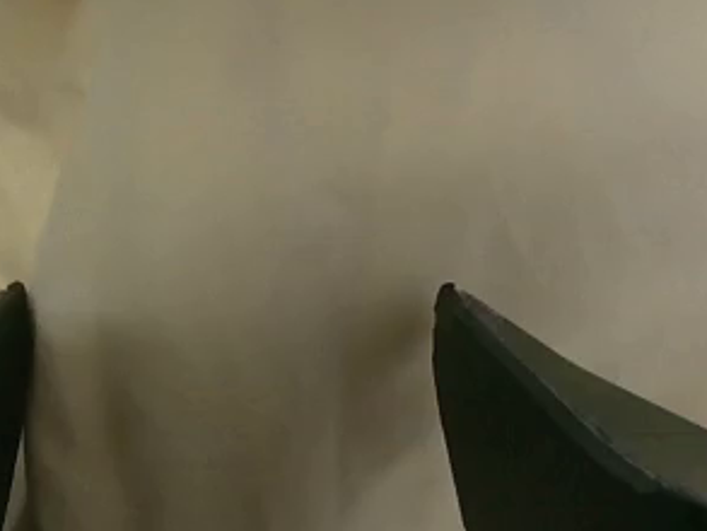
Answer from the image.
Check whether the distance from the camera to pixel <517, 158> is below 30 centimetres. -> yes
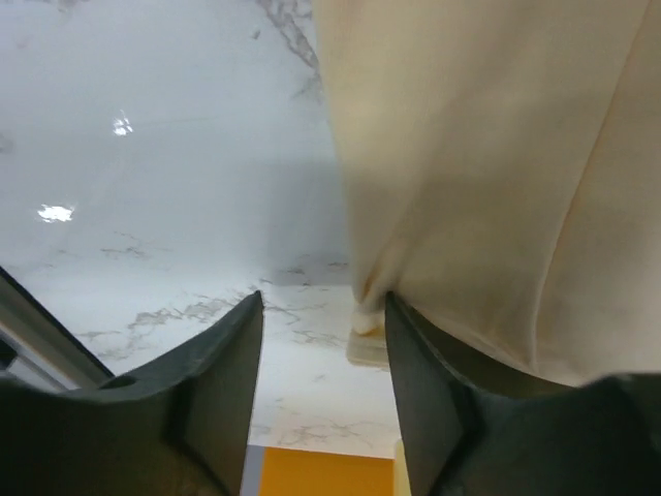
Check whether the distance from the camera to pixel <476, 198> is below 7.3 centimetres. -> no
